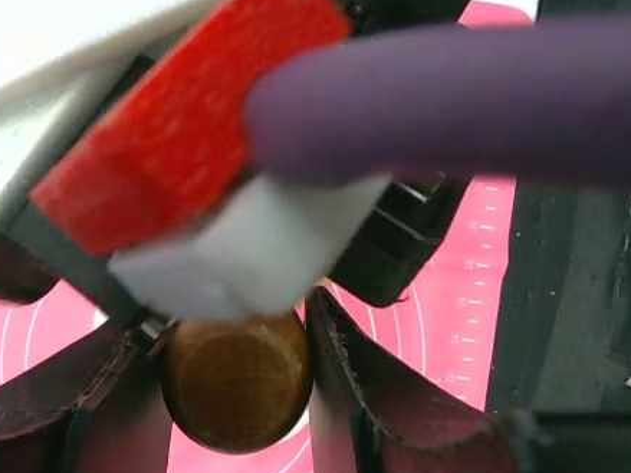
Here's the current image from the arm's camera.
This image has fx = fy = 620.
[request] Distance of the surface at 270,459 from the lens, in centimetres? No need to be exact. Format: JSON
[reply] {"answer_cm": 31}
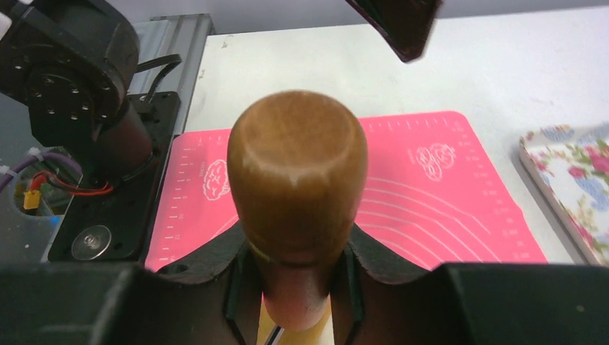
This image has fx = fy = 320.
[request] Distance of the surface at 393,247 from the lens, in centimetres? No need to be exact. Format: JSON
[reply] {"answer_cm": 25}
